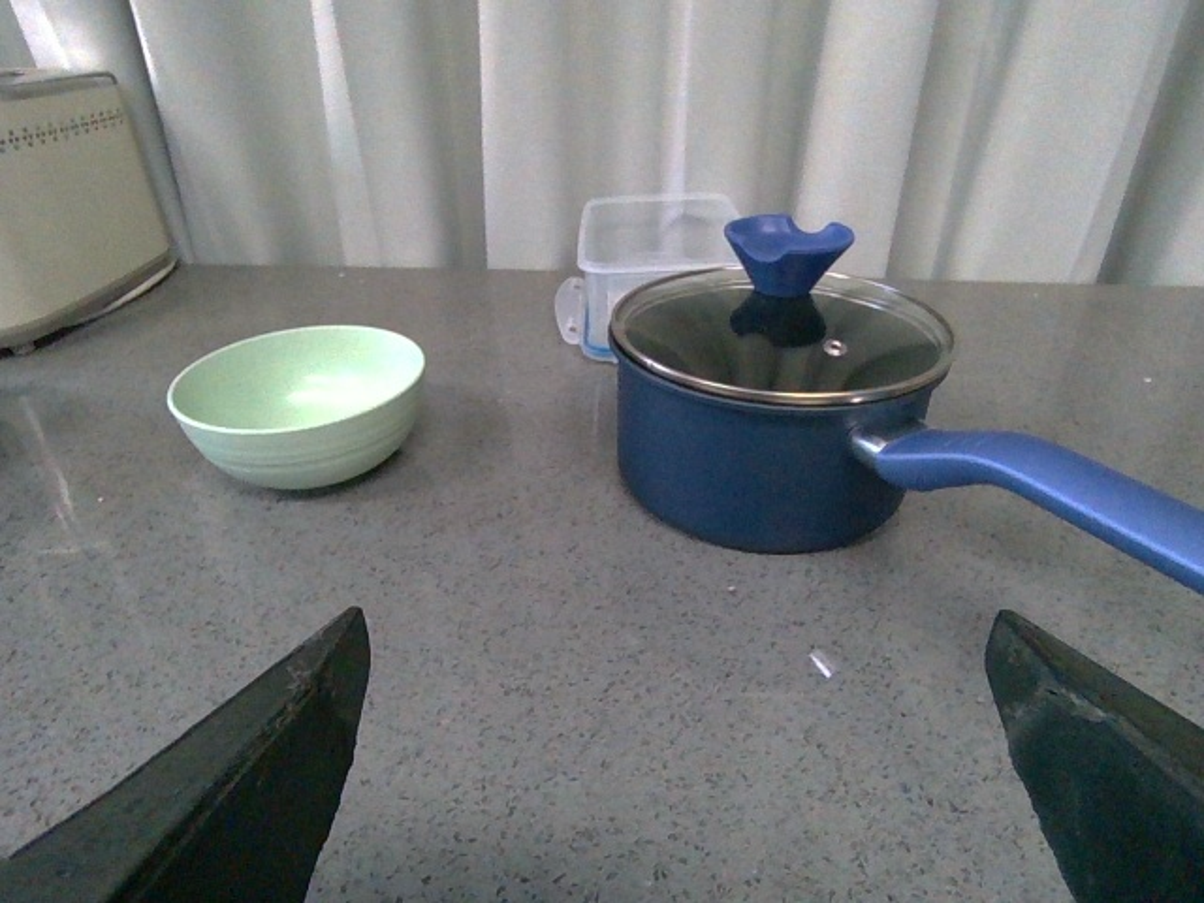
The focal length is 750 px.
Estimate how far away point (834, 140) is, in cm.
66.7
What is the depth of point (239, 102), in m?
0.696
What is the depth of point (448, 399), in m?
0.510
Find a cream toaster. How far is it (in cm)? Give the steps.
Pixel: (85, 245)
Edges: (88, 74), (88, 318)
Size in the image = 318 − 74 = 244 px
Physical size ≈ 21.3 cm
Depth = focal length × physical size / size in the image = 750 × 21.3 / 244 = 65.5 cm
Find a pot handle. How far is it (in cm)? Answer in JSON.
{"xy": [1156, 527], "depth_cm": 22.7}
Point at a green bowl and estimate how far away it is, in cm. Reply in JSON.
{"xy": [294, 409], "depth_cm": 47.4}
